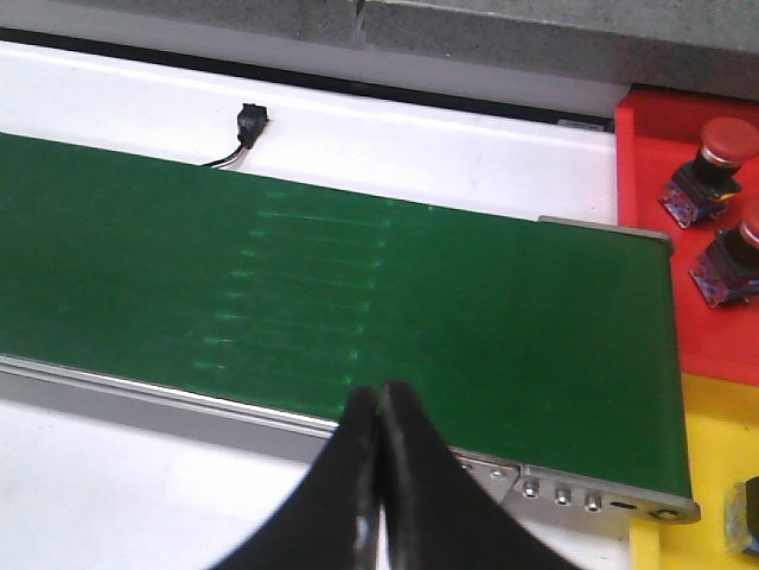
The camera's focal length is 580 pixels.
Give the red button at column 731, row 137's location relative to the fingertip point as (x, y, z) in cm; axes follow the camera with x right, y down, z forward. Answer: [22.7, -12.0, 26.6]
